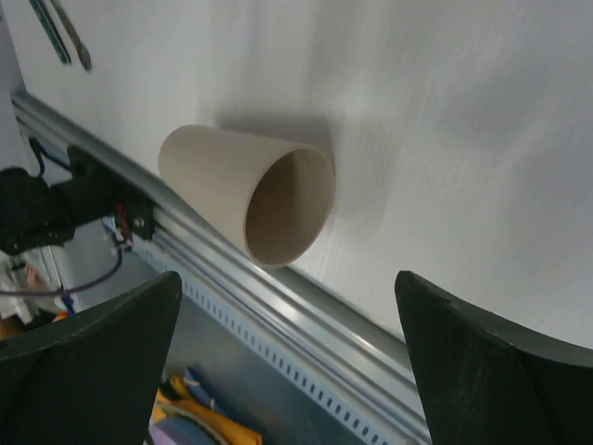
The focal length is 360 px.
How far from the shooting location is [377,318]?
0.294 m

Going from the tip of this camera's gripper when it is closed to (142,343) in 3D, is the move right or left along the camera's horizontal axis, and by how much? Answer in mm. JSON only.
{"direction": "left", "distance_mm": 43}

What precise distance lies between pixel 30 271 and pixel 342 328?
3.954 feet

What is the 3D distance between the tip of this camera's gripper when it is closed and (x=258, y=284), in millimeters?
236

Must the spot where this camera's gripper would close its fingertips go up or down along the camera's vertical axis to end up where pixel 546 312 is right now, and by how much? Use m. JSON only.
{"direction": "down", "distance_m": 0.030}

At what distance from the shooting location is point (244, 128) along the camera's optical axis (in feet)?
0.966

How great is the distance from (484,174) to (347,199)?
0.091 metres

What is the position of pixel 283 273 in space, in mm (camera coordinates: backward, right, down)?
(-352, -13, 46)

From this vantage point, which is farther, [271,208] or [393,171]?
[271,208]

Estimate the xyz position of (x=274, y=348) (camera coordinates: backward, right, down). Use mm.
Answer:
(-405, -24, 137)

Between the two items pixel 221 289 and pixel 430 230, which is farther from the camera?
pixel 221 289

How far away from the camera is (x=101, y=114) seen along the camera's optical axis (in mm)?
444

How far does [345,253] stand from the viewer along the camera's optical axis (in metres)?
0.281

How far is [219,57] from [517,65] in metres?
0.206

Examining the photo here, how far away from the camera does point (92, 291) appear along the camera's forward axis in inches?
31.14

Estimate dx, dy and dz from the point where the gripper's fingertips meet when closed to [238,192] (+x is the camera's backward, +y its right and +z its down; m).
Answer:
(-0.053, -0.028, -0.039)

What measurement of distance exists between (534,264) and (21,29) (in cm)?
65.1

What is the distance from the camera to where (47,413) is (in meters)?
0.068

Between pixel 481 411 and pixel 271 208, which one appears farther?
pixel 271 208

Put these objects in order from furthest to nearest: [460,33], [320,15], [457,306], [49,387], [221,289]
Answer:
1. [221,289]
2. [320,15]
3. [460,33]
4. [457,306]
5. [49,387]

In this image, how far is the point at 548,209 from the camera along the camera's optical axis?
0.185 meters

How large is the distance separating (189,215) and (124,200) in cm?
12.7

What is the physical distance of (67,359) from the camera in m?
0.074

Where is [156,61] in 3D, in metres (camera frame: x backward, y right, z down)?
(-0.330, -0.129, -0.150)

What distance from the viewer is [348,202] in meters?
0.259

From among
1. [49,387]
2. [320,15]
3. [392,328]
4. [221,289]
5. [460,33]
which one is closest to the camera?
[49,387]

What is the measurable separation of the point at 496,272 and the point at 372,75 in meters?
0.136
